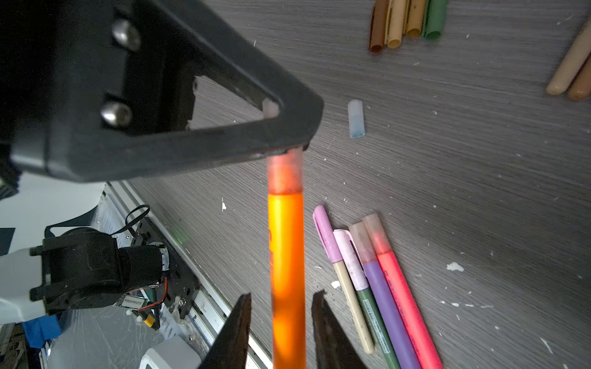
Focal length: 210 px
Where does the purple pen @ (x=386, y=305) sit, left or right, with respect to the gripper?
Right.
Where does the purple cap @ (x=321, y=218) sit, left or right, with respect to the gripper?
Right.
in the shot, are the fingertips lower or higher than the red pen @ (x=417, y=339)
Higher.
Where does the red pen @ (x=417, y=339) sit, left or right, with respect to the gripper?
Right.
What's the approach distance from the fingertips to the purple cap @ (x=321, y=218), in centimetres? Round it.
13 centimetres.
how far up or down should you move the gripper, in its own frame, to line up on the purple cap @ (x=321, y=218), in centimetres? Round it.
Down by 4 centimetres.
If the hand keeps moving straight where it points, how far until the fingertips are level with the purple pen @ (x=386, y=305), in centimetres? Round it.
6 centimetres.
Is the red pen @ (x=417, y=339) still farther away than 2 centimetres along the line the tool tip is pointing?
Yep.
